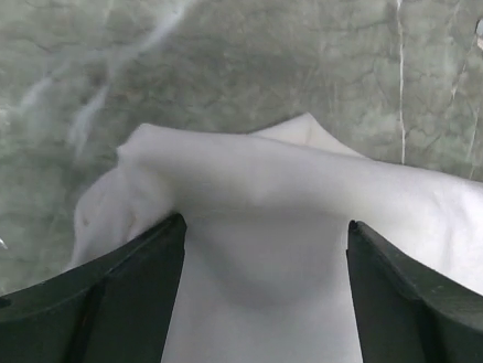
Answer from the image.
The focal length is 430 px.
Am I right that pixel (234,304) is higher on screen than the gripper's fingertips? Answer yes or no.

no

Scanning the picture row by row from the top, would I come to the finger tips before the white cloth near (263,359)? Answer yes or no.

yes

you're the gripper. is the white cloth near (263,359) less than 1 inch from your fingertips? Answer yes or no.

no

